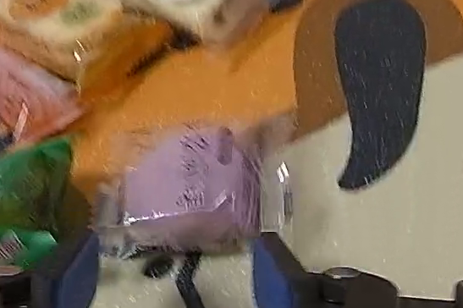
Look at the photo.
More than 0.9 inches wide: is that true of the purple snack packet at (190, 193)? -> yes
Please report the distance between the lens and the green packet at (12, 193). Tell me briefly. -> About 7.6 inches from the camera.
